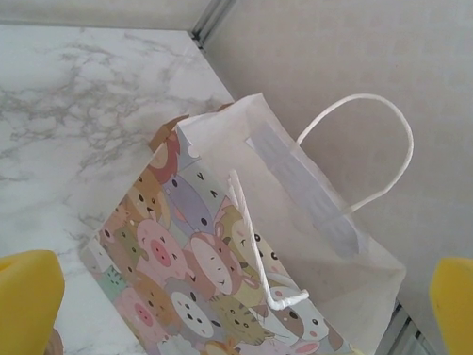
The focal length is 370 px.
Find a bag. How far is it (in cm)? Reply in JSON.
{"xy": [217, 310], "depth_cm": 30.3}
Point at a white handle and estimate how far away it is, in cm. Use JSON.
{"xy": [236, 190], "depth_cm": 25.1}
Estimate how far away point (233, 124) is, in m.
0.344
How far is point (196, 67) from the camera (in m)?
0.779
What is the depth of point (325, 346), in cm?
25.2
